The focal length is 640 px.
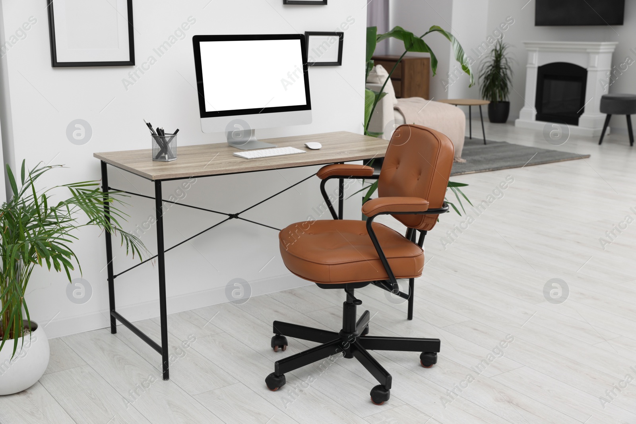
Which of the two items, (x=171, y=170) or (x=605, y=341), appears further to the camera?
(x=605, y=341)

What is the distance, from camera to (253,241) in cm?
315

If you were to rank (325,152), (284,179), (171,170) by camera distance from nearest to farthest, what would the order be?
(171,170), (325,152), (284,179)

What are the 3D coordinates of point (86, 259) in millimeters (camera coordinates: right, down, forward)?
(-980, 202, 2693)

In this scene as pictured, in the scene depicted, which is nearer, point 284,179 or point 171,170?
point 171,170

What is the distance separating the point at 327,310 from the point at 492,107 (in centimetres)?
678

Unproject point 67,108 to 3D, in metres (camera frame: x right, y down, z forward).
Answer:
(-0.99, -0.41, 2.53)

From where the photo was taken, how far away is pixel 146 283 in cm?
288

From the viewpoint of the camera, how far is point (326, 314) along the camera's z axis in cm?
298

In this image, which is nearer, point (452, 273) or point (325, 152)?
point (325, 152)

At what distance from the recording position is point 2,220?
2201 mm

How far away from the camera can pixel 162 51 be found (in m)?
2.70

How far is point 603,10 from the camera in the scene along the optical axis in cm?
789

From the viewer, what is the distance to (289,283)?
331cm

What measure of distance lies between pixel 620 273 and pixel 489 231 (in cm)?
95

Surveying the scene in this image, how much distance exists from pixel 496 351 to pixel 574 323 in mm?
509

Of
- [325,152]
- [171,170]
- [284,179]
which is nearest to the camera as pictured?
[171,170]

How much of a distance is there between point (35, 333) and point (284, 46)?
154cm

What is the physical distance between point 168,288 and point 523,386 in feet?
5.22

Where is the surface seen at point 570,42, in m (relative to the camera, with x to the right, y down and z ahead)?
(3.20, -2.15, 8.09)

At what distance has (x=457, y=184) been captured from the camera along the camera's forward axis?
10.0 feet

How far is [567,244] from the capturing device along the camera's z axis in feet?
13.0

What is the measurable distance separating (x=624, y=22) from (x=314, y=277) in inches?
289
